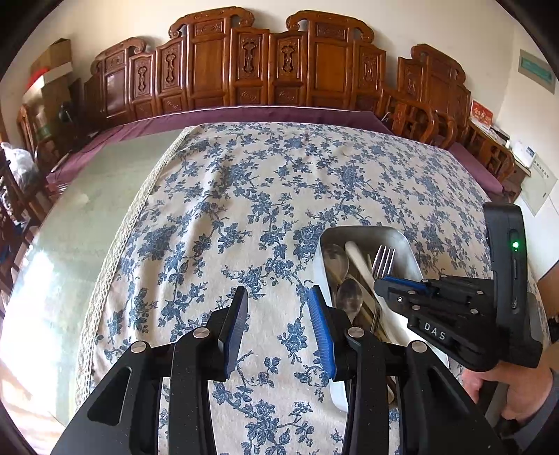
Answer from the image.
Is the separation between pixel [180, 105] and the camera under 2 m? yep
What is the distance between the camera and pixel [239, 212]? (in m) about 0.338 m
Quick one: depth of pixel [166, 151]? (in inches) about 18.8 in
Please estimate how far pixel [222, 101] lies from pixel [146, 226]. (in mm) about 1080 mm
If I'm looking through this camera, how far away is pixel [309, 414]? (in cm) about 16.3 cm
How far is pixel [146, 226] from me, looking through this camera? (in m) about 0.313 m
